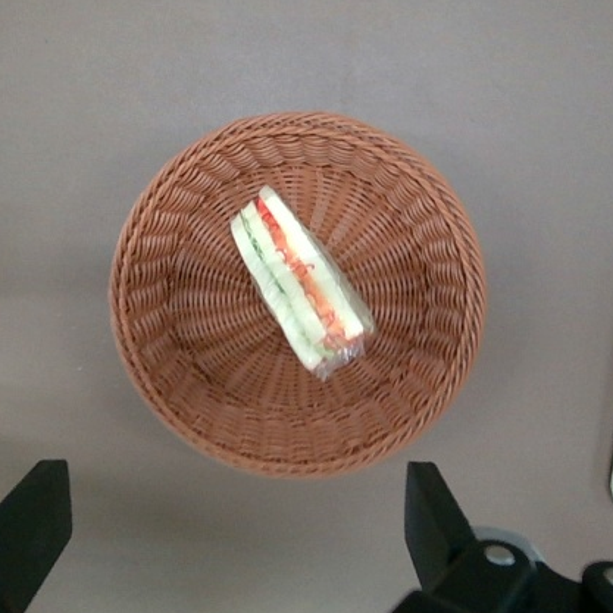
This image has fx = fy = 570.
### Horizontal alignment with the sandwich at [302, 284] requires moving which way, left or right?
right

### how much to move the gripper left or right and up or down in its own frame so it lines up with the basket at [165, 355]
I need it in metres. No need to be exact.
0.09 metres left / 0.06 metres down

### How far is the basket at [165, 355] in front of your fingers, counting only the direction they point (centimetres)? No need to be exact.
32 centimetres

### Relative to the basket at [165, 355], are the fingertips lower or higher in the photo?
lower

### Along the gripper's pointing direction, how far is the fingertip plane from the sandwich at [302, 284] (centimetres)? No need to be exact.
24 centimetres

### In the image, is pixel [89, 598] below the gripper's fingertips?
yes

